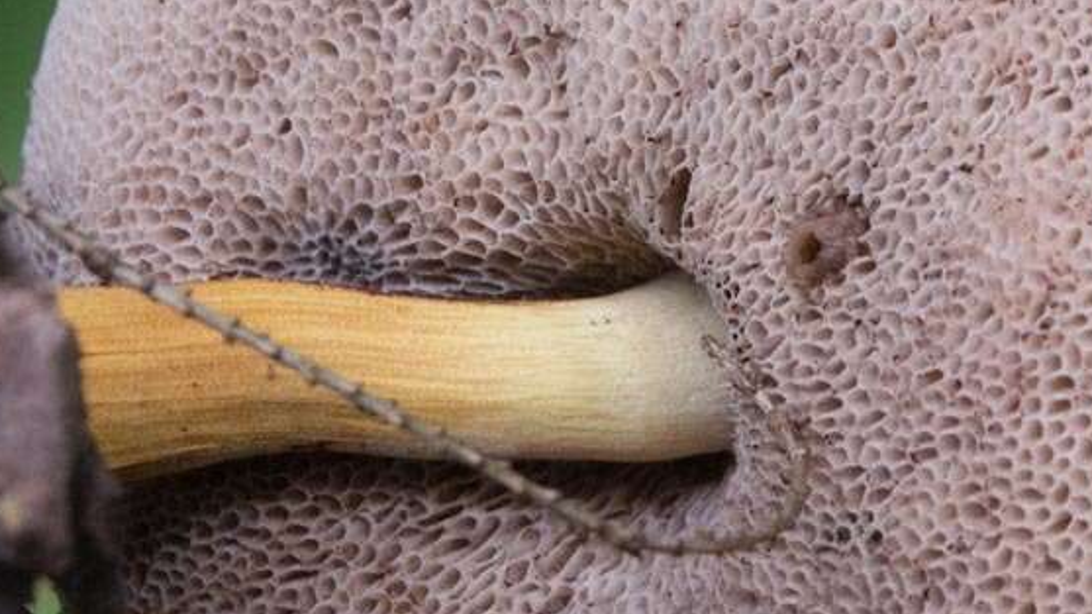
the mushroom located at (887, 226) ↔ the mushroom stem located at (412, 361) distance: 0.031 m
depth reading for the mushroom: 0.173 m
